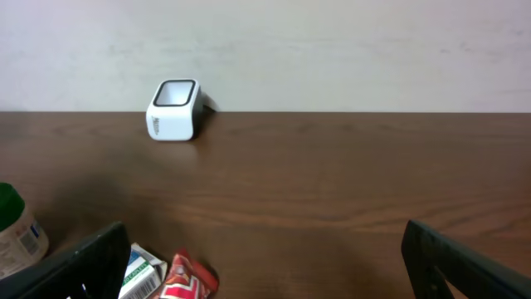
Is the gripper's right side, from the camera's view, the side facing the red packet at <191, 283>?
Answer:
No
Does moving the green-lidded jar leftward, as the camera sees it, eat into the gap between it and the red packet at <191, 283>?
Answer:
No
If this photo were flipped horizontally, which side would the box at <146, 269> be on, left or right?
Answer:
Right
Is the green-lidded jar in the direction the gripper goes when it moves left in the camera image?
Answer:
Yes
